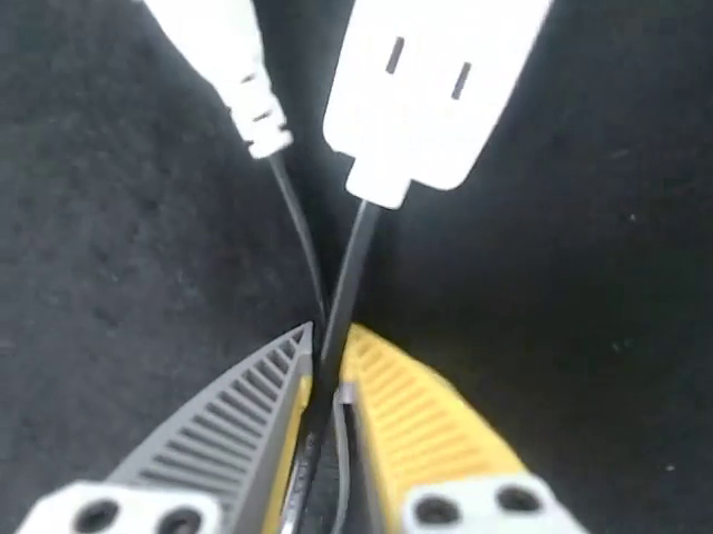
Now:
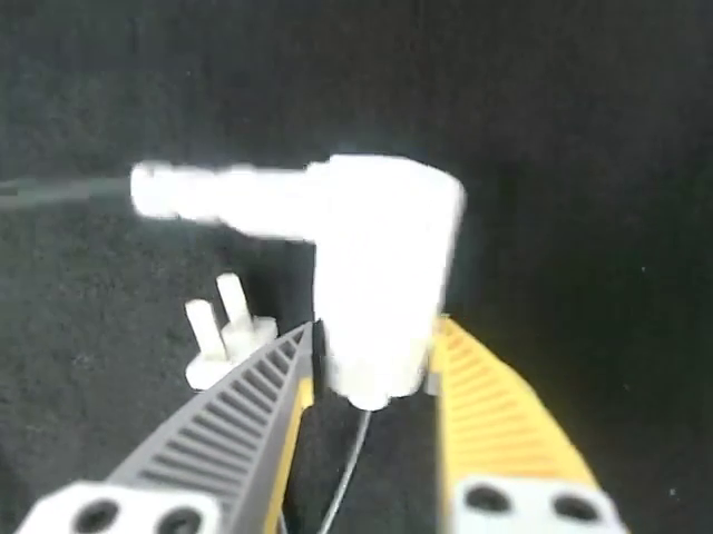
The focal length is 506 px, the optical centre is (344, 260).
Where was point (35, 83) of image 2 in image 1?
out of view
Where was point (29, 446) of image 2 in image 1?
out of view
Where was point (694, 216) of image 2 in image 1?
out of view
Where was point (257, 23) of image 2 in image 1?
out of view
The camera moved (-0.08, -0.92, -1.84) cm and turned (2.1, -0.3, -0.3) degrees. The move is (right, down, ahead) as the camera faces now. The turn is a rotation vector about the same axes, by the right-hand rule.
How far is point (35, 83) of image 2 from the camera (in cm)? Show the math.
In image 1: out of view, so can't triangulate
Depth by eye ≈ 12.1 cm
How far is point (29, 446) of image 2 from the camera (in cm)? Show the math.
In image 1: out of view, so can't triangulate
Depth by eye ≈ 14.5 cm
